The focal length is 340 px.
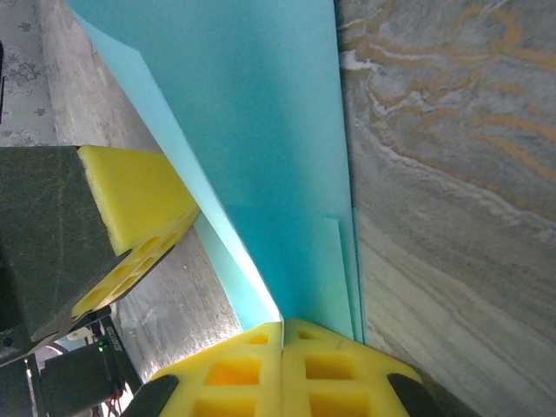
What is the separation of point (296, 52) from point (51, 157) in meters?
0.079

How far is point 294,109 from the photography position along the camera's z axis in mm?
76

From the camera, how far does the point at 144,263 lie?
130mm

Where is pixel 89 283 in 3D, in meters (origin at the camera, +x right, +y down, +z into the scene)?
(-0.055, 0.022, 0.097)

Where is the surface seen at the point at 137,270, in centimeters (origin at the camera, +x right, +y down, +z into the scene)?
(-5.4, 2.4, 13.0)

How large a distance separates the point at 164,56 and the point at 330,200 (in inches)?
2.18

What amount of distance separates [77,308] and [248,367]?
0.221 feet

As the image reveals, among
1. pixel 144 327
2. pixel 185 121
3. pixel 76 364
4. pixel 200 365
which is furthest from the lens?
pixel 76 364

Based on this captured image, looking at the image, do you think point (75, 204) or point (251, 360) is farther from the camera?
point (75, 204)

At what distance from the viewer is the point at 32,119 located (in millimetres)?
507

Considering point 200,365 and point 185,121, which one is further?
point 185,121

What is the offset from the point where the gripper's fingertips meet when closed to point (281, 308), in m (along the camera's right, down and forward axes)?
(-0.001, -0.008, 0.000)

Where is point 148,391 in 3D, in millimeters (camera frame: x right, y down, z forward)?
(-23, 32, 60)

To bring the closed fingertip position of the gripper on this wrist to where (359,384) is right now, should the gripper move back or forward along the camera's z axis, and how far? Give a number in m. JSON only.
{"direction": "back", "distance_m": 0.033}

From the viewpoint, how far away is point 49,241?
97 mm

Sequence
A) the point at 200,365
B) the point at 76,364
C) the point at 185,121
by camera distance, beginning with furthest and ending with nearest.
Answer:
the point at 76,364 → the point at 185,121 → the point at 200,365

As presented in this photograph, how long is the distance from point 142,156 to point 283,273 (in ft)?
0.197

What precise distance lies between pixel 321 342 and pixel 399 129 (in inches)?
1.93

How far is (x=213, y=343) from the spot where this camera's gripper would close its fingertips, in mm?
69

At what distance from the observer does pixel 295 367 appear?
0.066 meters

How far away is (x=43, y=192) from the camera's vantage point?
0.324 ft

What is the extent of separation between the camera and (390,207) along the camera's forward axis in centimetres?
6.6

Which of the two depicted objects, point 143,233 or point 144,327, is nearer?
point 143,233

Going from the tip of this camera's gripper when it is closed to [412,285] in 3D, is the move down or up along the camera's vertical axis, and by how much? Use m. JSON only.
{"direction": "up", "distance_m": 0.021}

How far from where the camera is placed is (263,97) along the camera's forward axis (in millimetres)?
81

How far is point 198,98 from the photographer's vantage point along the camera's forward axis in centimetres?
8.7

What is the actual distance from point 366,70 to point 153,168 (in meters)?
0.075
